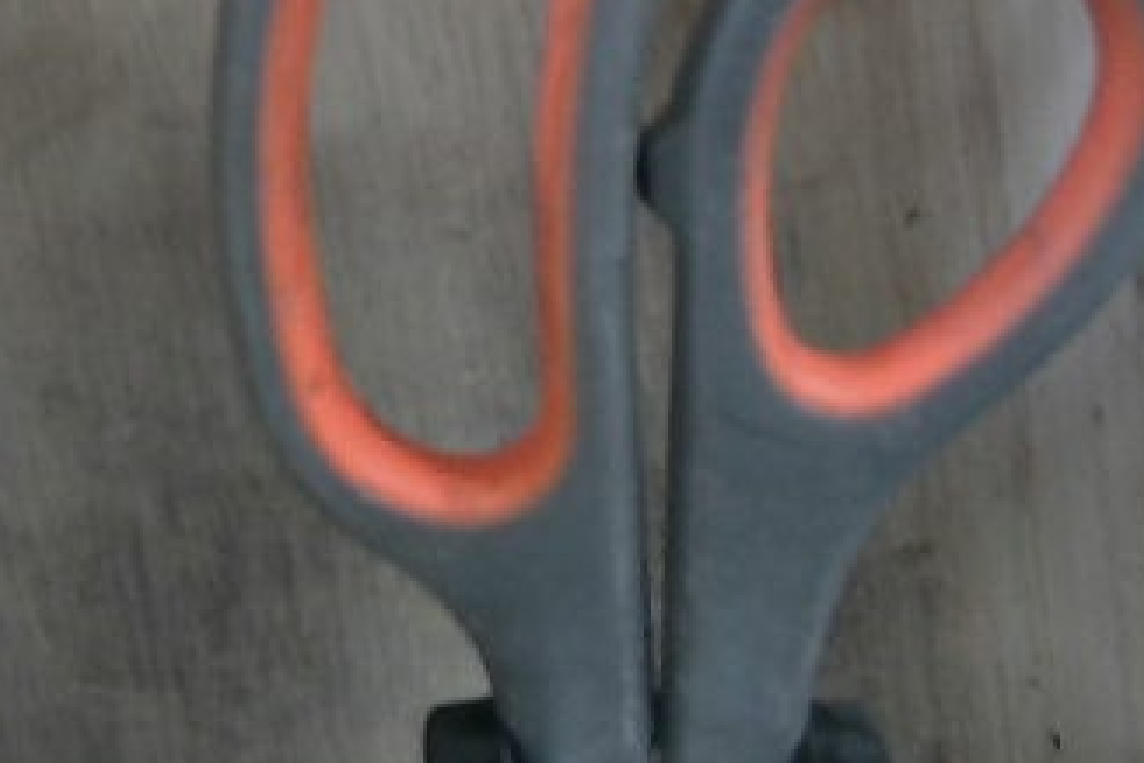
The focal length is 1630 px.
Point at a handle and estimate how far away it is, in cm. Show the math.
Position in the image: (516, 533)
Edge pixels: (228, 256), (626, 268)
Apparent span = sqrt((626 - 228)^2 + (268 - 256)^2) = 398 px
Physical span: about 3.3 cm
Depth = focal length * physical span / apparent span = 1630 * 3.3 / 398 = 13.5 cm
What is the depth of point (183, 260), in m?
0.189
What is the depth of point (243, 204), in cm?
13.3
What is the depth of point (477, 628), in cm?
13.8
